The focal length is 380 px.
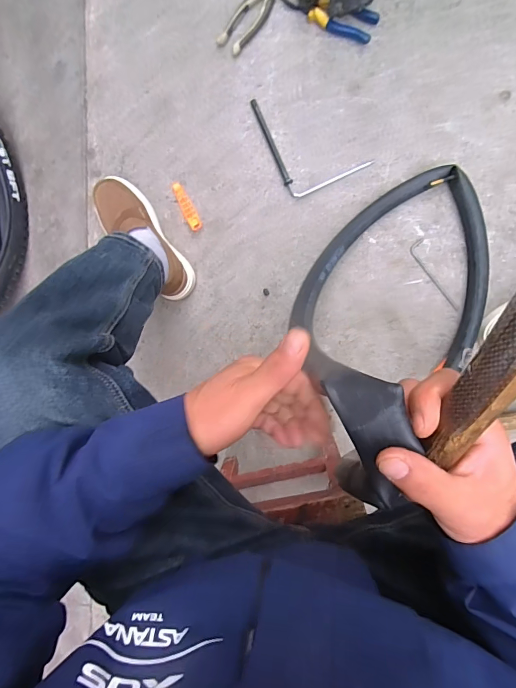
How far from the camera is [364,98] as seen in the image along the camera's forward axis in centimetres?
70.5

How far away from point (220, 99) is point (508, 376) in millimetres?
757

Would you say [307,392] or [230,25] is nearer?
[307,392]

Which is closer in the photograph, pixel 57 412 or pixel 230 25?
pixel 57 412

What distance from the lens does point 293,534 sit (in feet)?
1.47

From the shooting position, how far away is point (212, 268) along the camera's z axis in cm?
77.6

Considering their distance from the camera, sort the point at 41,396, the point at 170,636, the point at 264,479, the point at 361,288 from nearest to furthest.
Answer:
the point at 170,636, the point at 41,396, the point at 264,479, the point at 361,288

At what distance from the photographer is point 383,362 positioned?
75.4 cm

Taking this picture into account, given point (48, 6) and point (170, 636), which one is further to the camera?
point (48, 6)

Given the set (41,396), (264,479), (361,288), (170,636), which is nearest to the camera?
(170,636)

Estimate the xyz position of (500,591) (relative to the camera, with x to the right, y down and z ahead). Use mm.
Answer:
(165, 168, 256)

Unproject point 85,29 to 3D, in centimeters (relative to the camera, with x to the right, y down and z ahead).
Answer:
(-33.9, -62.1, 73.6)

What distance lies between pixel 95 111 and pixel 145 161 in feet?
0.46

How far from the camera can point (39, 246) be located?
0.82m

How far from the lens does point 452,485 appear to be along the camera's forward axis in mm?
237

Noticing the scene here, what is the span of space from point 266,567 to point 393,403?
5.38 inches

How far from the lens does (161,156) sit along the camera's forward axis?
756 millimetres

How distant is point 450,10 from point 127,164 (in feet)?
2.18

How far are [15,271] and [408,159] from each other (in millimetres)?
827

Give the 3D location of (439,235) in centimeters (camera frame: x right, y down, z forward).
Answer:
(35.0, -21.1, 72.3)

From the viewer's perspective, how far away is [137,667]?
201 mm

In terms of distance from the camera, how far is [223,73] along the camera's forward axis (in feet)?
2.37

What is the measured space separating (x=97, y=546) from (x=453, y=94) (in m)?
0.88
